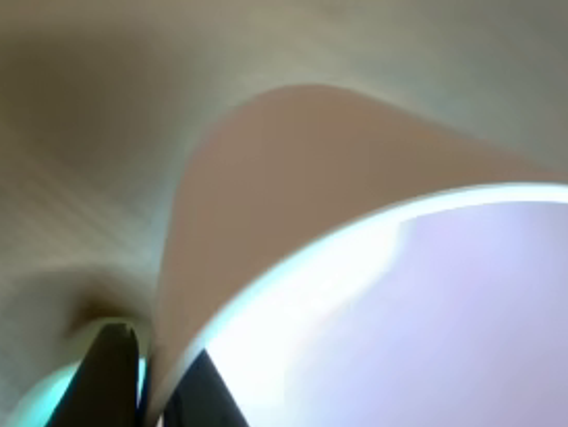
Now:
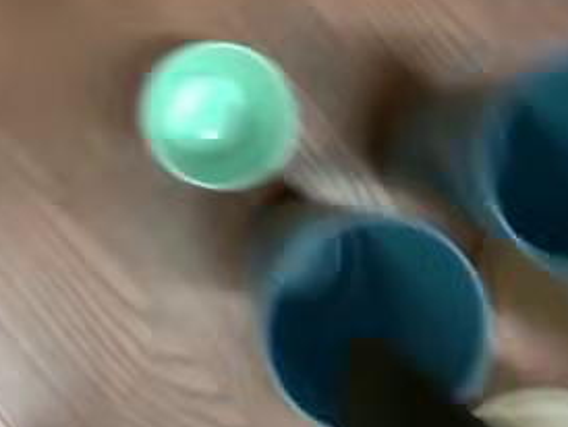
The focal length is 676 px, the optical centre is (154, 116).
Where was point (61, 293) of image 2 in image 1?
out of view
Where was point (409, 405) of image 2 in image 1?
on the gripper
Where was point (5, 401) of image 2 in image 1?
out of view
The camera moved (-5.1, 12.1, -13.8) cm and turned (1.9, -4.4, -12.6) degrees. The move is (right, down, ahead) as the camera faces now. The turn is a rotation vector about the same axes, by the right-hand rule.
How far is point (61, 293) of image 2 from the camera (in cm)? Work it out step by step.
In image 1: out of view, so can't triangulate
Depth ≈ 43.1 cm
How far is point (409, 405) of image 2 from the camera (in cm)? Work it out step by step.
In image 1: it moves with the camera, so can't triangulate
Depth ≈ 7.1 cm
